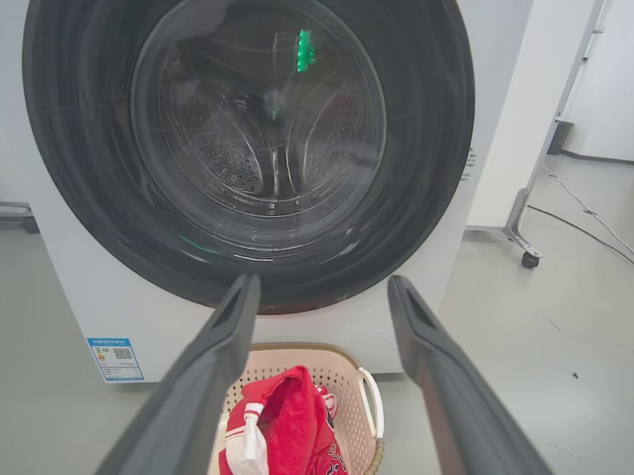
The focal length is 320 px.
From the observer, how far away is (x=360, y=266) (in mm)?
427

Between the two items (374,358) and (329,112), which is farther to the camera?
(374,358)

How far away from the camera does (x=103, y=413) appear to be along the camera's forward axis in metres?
0.484

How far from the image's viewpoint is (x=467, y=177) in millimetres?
424

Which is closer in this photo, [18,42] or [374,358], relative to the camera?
[18,42]

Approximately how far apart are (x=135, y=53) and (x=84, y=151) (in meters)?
0.114

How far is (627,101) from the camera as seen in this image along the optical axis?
2275 millimetres

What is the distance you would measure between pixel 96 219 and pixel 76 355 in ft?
1.122

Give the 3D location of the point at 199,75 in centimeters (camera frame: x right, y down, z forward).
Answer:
(-13.3, -18.4, 37.5)

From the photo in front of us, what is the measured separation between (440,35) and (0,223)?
1.126 meters

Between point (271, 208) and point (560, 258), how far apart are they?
3.568 feet

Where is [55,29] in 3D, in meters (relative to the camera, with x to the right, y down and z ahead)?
(-0.234, -0.187, 0.292)

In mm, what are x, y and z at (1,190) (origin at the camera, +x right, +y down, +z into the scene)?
(-870, -131, 894)

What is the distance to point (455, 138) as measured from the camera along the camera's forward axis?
14.31 inches

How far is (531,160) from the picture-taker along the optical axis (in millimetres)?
1005

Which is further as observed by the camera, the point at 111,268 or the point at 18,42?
the point at 111,268

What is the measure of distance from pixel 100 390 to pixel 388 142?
58.4 cm

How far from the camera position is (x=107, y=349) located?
50.2 centimetres

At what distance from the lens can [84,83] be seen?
0.326 m

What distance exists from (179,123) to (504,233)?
1099 millimetres

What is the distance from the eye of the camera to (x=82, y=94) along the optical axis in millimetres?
330
